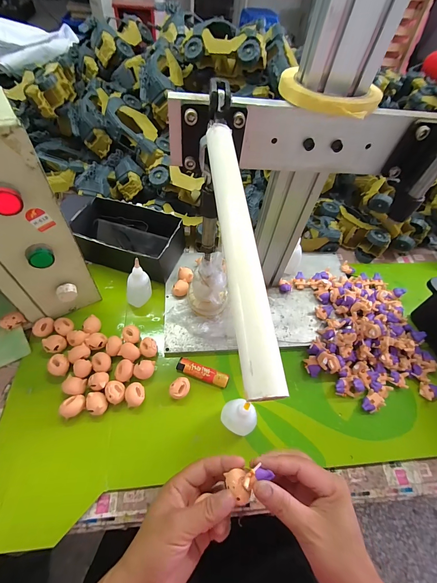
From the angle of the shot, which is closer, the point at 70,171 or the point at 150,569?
the point at 150,569

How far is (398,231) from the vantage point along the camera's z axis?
541mm

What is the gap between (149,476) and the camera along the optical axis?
335 mm

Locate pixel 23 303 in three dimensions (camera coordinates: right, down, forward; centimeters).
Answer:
(-27.7, 1.7, 37.9)

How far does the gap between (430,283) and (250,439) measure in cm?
37.8

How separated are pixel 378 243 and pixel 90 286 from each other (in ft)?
1.784

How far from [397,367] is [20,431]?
0.557 metres

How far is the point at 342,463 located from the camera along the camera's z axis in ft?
1.186

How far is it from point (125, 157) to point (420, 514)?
1365 millimetres

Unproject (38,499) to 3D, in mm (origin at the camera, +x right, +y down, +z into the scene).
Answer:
(-207, 239, 307)

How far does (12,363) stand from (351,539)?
1.515 feet

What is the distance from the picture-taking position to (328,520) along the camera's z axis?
240mm

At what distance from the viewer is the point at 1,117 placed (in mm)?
232

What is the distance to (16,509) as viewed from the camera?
300 mm

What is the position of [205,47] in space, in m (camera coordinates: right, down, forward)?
(-0.026, -0.464, 0.508)

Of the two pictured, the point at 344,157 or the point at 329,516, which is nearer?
the point at 329,516

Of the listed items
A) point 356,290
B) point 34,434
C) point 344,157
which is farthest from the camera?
point 356,290

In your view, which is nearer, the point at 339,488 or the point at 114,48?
the point at 339,488

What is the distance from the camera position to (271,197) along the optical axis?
0.335m

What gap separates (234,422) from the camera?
325 mm

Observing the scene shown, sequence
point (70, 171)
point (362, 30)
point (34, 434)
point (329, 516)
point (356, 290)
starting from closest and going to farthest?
1. point (362, 30)
2. point (329, 516)
3. point (34, 434)
4. point (356, 290)
5. point (70, 171)

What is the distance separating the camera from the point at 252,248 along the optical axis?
0.159 metres

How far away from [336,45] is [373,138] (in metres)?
0.093
